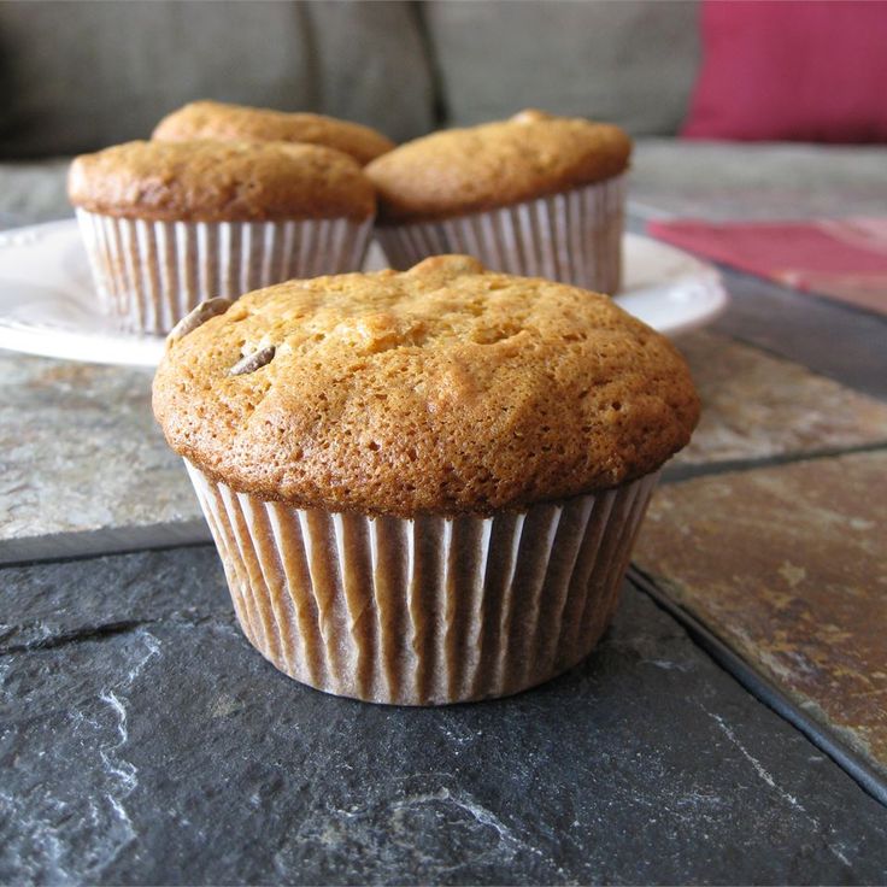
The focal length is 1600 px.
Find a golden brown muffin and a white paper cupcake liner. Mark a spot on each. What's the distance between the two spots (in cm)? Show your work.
Golden brown muffin: pixel (423, 391), depth ≈ 22.0 cm
White paper cupcake liner: pixel (424, 592), depth ≈ 22.8 cm
Gap in the image plane ≈ 2.9 cm
Depth gap = 22.8 − 22.0 = 0.8 cm
Distance = √(gap in the image plane² + depth gap²) = √(2.9² + 0.8²) = 3.0 cm
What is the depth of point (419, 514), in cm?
21.8
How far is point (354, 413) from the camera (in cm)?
21.9
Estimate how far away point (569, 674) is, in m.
0.24
